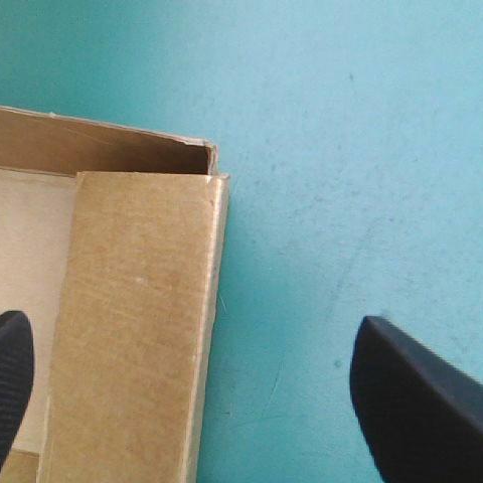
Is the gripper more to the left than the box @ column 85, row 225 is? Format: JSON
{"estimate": false}
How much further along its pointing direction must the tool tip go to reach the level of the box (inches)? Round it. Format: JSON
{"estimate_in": 5}
